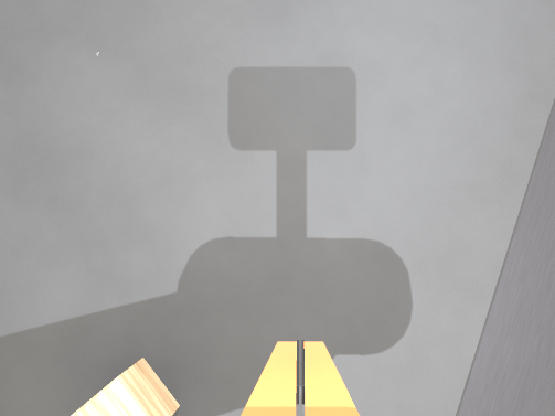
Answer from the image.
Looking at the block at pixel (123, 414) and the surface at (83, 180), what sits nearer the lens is the block at pixel (123, 414).
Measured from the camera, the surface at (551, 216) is 82.4 cm away.
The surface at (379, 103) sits 21.6 cm from the camera.
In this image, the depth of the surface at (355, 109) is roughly 21.7 cm.
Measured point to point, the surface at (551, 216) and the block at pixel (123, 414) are 89.1 cm apart.
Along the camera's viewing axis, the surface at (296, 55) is 22.1 cm out.
